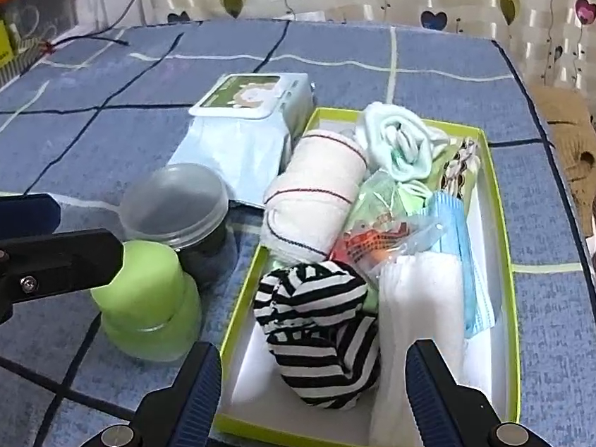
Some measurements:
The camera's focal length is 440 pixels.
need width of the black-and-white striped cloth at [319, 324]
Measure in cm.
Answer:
6.0 centimeters
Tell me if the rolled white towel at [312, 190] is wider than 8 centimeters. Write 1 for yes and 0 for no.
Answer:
0
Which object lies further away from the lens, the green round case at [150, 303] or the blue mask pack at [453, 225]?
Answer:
The blue mask pack
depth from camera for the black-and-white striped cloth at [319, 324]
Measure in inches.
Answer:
8.7 inches
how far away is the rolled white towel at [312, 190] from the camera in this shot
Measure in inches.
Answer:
9.7 inches
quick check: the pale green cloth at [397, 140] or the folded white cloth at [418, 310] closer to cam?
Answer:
The folded white cloth
